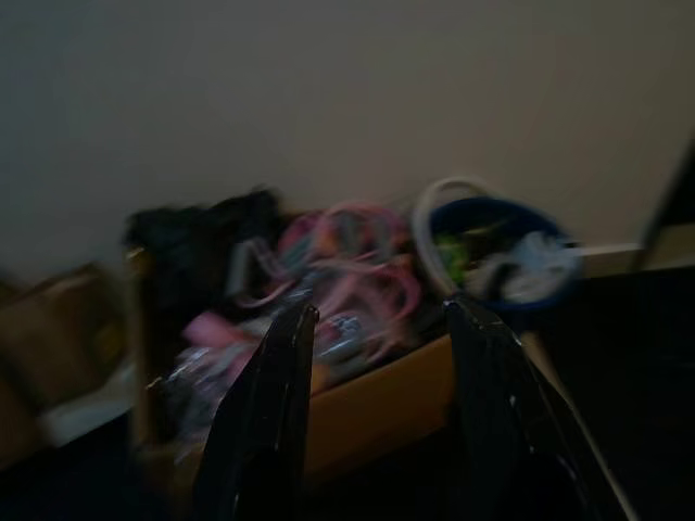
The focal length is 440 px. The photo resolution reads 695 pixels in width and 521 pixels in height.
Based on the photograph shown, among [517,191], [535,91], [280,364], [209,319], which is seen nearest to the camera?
[280,364]

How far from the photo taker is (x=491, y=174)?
96.3cm

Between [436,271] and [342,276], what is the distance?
6.81 inches

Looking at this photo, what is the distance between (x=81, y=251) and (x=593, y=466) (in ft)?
3.638

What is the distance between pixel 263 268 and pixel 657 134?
85.2 cm

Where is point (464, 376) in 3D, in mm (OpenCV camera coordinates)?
(23, 26, 96)

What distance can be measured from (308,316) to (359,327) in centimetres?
61.2

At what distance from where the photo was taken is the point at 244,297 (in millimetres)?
765

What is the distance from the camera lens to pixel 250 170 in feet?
2.941

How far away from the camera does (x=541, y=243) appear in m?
0.899

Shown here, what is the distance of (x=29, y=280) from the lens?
3.330ft

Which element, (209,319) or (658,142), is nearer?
(209,319)

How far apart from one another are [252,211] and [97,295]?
0.402 m

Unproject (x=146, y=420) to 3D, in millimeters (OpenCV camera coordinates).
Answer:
(-310, 247, 664)

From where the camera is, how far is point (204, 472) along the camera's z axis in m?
0.067

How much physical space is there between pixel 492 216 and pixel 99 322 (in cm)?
87.3

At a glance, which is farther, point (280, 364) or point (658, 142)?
point (658, 142)

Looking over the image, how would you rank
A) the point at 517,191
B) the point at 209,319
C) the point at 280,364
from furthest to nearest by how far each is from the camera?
1. the point at 517,191
2. the point at 209,319
3. the point at 280,364

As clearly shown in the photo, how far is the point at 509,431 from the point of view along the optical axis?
71 millimetres

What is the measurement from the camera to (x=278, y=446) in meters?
0.066

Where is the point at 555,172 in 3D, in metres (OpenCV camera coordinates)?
(0.438, -0.181, 0.979)

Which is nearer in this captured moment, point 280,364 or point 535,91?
point 280,364

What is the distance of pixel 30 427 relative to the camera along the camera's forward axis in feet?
2.982
